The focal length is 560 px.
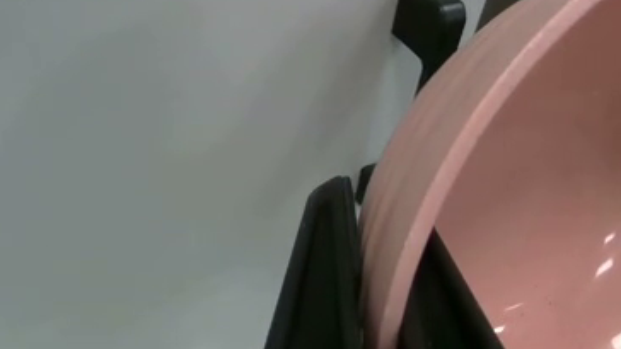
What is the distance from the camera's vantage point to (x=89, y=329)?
20.1 centimetres

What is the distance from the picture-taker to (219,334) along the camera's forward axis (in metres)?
0.25

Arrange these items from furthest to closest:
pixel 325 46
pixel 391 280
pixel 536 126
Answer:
pixel 325 46 → pixel 536 126 → pixel 391 280

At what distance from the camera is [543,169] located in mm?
147

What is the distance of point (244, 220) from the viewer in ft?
0.68

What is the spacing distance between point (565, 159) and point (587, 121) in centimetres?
1.1

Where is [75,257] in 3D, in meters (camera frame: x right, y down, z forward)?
(-0.074, 0.027, 0.176)

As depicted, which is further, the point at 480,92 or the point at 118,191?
the point at 118,191

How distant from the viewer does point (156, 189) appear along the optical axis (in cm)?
17.6

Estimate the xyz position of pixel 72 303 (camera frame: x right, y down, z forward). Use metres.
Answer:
(-0.081, 0.044, 0.188)

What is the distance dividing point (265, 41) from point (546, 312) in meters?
0.11

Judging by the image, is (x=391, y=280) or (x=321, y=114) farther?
(x=321, y=114)

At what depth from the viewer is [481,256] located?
0.490ft

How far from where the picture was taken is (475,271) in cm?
15.0

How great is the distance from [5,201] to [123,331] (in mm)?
81

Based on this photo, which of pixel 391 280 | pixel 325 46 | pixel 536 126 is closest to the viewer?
pixel 391 280

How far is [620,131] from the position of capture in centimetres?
14.7

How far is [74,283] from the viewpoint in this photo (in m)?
0.18

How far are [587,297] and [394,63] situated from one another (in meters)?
0.10

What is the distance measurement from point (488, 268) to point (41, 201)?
125 mm

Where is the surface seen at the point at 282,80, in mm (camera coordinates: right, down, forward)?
(-8, -28, 174)

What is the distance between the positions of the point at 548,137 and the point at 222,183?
102 mm
